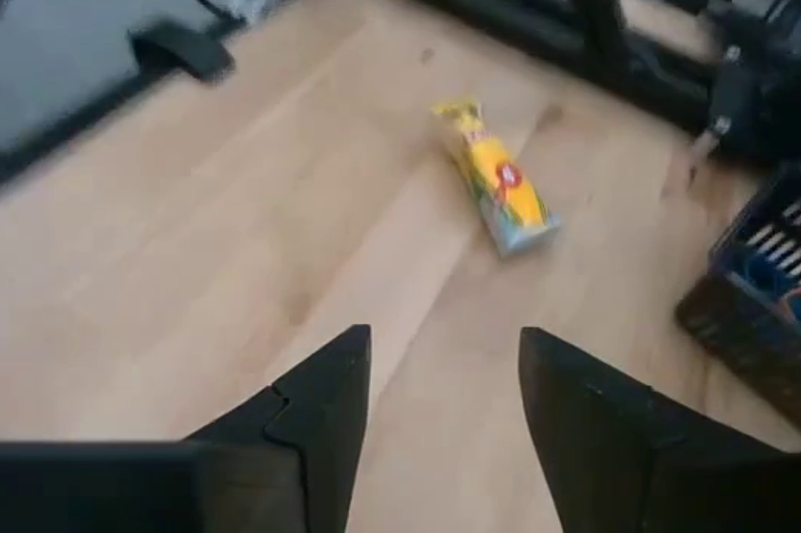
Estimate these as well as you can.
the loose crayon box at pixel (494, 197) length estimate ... 0.094 meters.
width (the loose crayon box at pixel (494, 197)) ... 0.029 meters.
